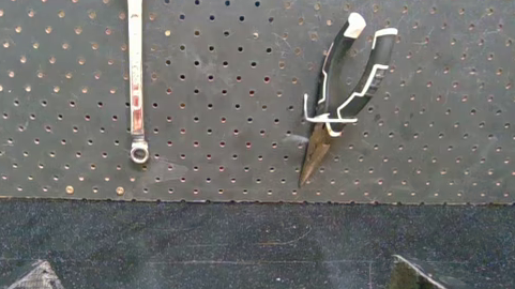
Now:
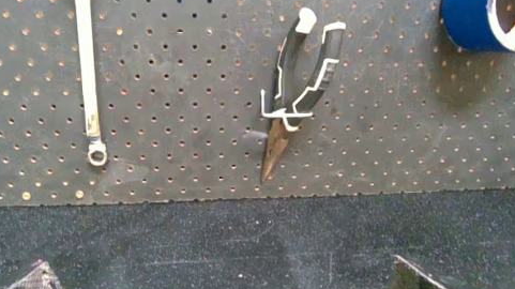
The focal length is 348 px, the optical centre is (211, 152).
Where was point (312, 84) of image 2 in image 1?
[359, 89]
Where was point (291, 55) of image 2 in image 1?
[338, 59]
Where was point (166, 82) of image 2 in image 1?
[210, 84]
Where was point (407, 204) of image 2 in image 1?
[450, 217]
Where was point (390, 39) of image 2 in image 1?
[441, 45]
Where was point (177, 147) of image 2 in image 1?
[217, 148]
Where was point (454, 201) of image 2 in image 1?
[502, 216]
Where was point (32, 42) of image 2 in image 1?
[84, 41]
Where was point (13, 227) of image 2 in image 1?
[57, 219]
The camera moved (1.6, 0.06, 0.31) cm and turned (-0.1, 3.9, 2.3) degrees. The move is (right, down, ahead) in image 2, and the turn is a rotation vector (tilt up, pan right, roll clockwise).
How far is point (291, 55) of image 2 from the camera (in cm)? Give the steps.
Same point in image 1: (338, 59)
Lens distortion: small
With the camera's turn undone = (338, 59) rotated by (0.1, -3.9, -2.3) degrees = (308, 56)
Disparity in x = 308 - 291 = 17 px
Pixels from centre = 308 - 211 = 97 px
Depth = (focal length * move right - pixels from centre * move ahead) / disparity = (348 * 1.6 - 97 * 0.31) / 17 = (556.8 - 30.07) / 17 = 526.73 / 17 = 31.0 cm
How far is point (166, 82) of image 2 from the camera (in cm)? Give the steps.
Same point in image 1: (210, 84)
Lens distortion: small
With the camera's turn undone = (210, 84) rotated by (0.1, -3.9, -2.3) degrees = (184, 84)
Disparity in x = 184 - 166 = 18 px
Pixels from centre = 184 - 211 = -27 px
Depth = (focal length * move right - pixels from centre * move ahead) / disparity = (348 * 1.6 - (-27) * 0.31) / 18 = (556.8 - (-8.37)) / 18 = 565.17 / 18 = 31.4 cm
